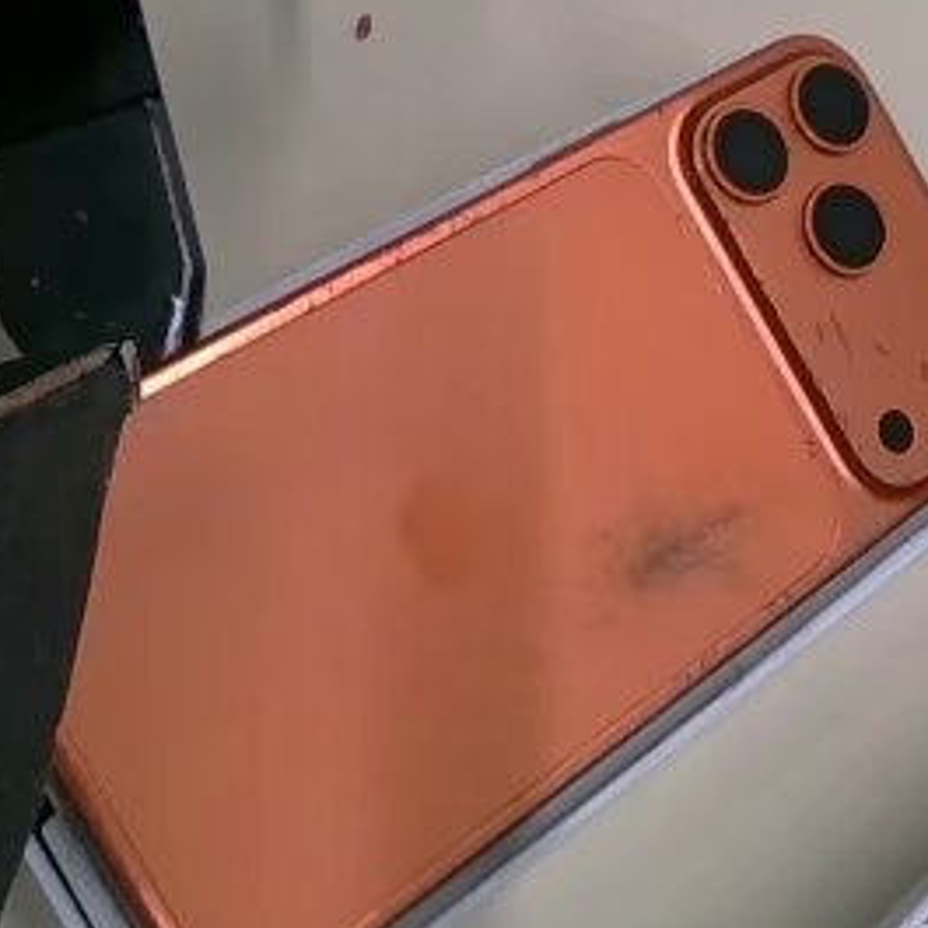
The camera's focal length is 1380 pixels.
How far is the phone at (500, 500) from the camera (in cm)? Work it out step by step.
Physical span ≈ 8.1 cm
Edges: (327, 278), (661, 706)
Apparent span = √((661 − 327)² + (706 − 278)²) = 543 px
Distance = focal length × physical span ÷ apparent span = 1380 × 8.1 ÷ 543 = 20.6 cm
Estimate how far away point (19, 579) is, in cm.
8.0
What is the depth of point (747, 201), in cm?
23.7
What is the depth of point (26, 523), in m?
0.082
